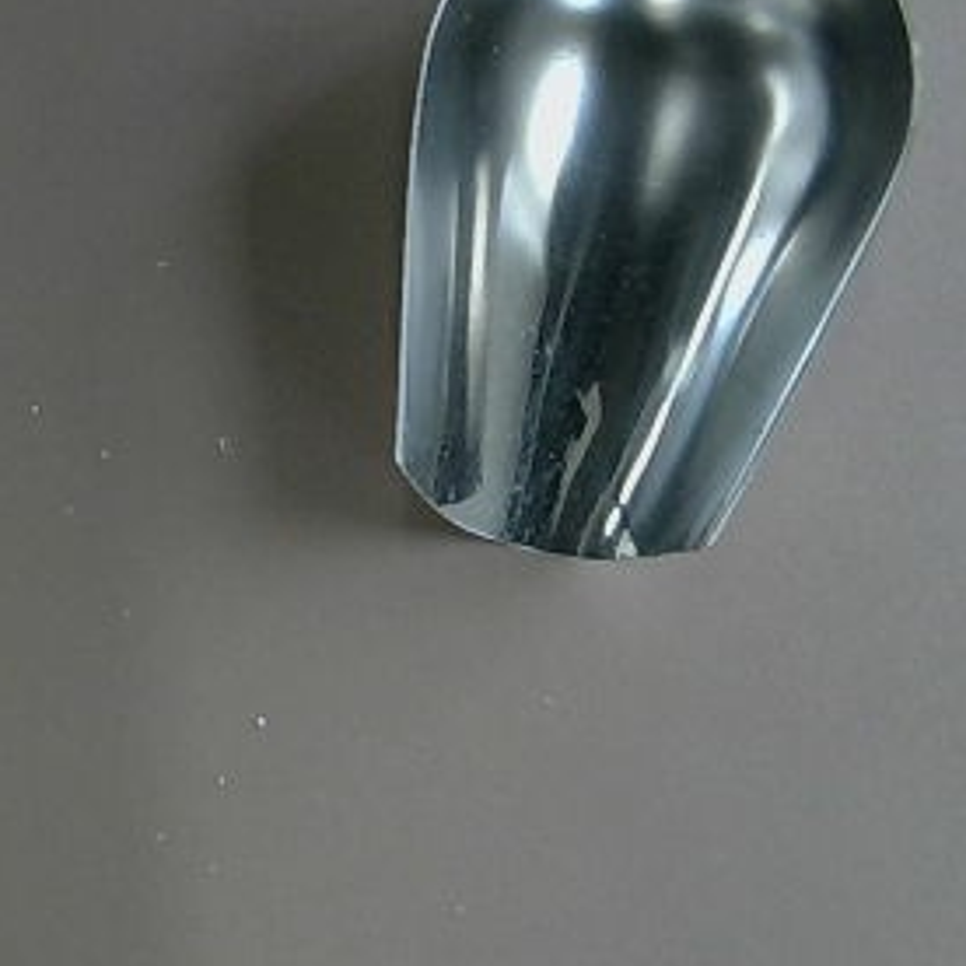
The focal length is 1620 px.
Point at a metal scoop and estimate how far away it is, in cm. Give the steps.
Position in the image: (666, 68)
Opposite edges: (430, 35), (909, 104)
Size in the image = √((909 − 430)² + (104 − 35)²) = 484 px
True size ≈ 9.6 cm
Depth = focal length × true size / size in the image = 1620 × 9.6 / 484 = 32.1 cm
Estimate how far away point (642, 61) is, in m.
0.339
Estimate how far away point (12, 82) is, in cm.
36.6
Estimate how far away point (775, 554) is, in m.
0.361
